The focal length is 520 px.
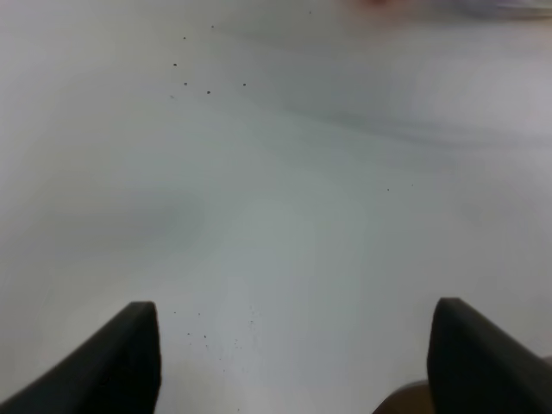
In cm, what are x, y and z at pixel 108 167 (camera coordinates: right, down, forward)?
(-14.0, -3.5, 42.6)

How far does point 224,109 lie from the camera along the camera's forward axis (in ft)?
1.519

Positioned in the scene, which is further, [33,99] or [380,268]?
[33,99]

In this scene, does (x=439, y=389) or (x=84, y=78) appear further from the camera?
(x=84, y=78)

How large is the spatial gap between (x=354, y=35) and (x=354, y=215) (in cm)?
20.5

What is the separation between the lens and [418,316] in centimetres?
36.6

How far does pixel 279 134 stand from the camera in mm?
450

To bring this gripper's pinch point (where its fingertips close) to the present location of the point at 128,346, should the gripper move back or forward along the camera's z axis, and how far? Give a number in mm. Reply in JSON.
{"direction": "back", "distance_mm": 22}

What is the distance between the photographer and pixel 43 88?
470 millimetres

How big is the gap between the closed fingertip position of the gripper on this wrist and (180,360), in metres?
0.243

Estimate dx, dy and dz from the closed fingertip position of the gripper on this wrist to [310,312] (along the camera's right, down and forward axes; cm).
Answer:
(1.7, 4.1, 24.2)

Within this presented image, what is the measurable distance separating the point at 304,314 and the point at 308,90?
213 mm

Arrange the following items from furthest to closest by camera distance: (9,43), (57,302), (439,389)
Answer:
(9,43)
(57,302)
(439,389)

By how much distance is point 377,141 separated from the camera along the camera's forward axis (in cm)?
44.8

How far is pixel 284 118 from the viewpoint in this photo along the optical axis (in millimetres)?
459

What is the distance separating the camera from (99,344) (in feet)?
0.323

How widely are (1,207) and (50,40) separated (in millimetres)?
187

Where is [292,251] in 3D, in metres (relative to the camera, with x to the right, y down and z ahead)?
(0.009, 0.031, 0.391)

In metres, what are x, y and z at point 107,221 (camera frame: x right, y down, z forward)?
(-0.132, 0.008, 0.401)

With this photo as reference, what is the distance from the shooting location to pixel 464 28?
524 mm

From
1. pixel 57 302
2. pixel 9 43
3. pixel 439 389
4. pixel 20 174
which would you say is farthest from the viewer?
pixel 9 43

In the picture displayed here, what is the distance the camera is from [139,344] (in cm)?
10.7

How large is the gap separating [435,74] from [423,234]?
0.567 ft

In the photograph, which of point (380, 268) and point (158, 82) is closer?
point (380, 268)

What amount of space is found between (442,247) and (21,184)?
33.0cm

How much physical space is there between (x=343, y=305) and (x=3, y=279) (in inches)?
9.51

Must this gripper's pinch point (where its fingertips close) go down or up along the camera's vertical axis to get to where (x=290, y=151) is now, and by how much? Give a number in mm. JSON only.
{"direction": "up", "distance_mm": 80}
